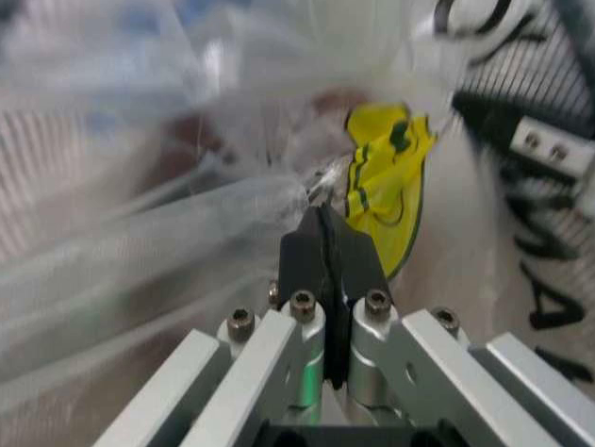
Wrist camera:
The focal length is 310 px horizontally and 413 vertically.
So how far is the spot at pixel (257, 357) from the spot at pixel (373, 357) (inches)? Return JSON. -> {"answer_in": 1.4}
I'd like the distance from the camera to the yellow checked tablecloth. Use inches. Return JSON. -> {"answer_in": null}
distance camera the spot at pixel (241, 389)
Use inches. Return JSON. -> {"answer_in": 2.4}
